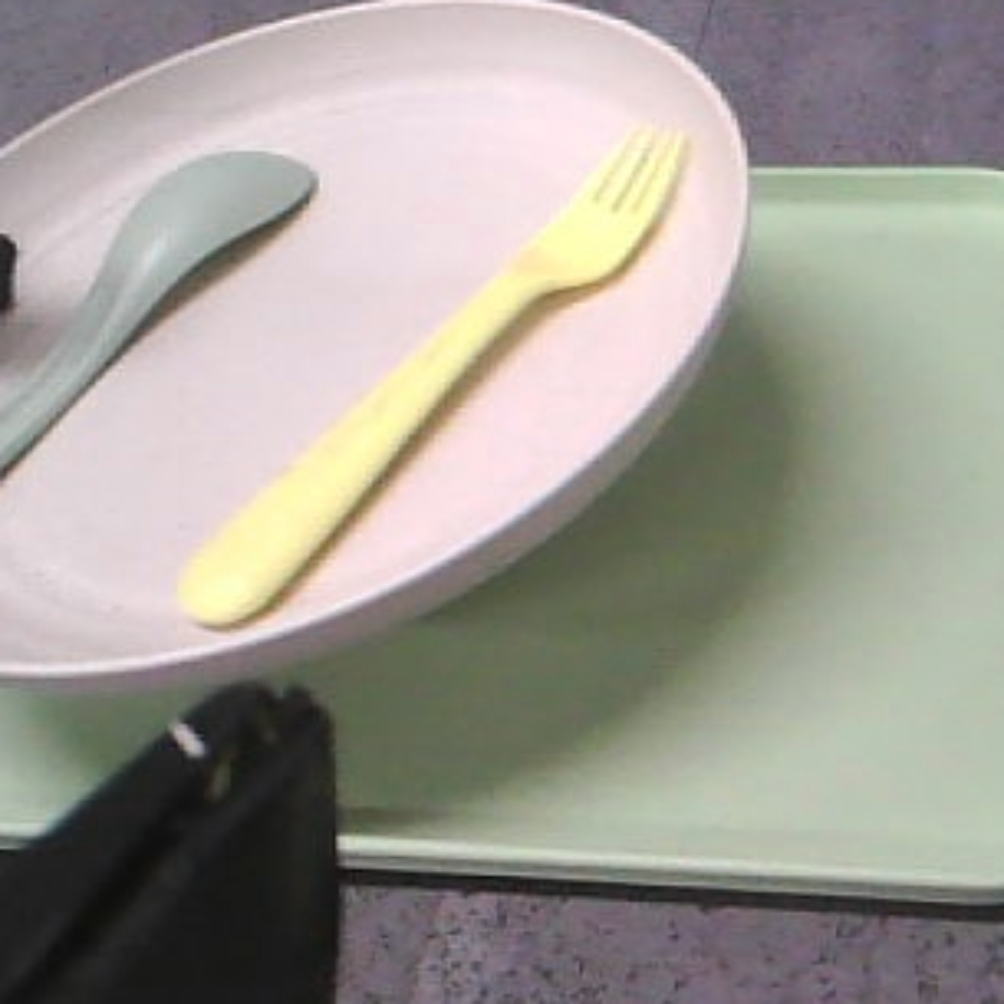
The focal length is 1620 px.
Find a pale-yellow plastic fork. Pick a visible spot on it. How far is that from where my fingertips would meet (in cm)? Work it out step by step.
Where the fingertips would meet: at (761, 788), depth ≈ 11.7 cm
Pale-yellow plastic fork: at (294, 515), depth ≈ 34.7 cm
Ahead = object depth - fingertip depth = 34.7 - 11.7 = 23.0 cm
Right of the fingertips ≈ -9.4 cm
Down from the fingertips ≈ 0.5 cm
Straight-line distance = √(ahead² + right² + down²) = √(23.0² + (-9.4)² + 0.5²) = 24.9 cm
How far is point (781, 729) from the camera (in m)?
0.35
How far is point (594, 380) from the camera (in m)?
0.36
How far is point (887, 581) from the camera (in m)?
0.38
